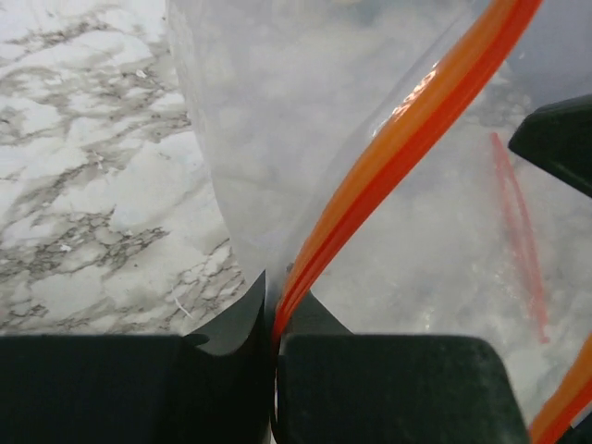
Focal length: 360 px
For this image, determine the depth of the point at (x=99, y=171). Give it in cm. No need to be exact. Answer: 36 centimeters.
For this image, determine the depth of the point at (x=268, y=71). Give it in cm. No need to be exact. Answer: 44 centimeters.
For this image, determine the depth of the point at (x=52, y=331). Give it in cm. No need to be exact. Answer: 31 centimeters.
For this image, determine the depth of the point at (x=424, y=27). Give it in cm. No need to be exact. Answer: 53 centimeters.
For this image, determine the depth of the point at (x=524, y=233). Give it in cm. No need to be exact. Answer: 47 centimeters.
